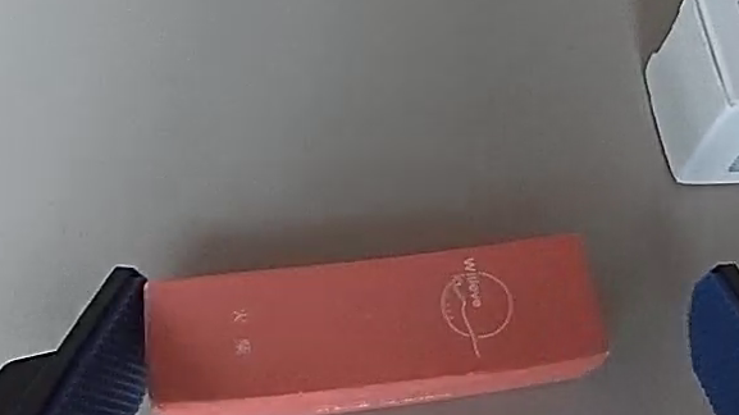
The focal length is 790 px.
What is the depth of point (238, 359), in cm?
10.1
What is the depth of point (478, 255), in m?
0.11
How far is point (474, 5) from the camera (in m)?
0.16
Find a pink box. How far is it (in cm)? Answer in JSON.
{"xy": [375, 347], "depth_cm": 10.4}
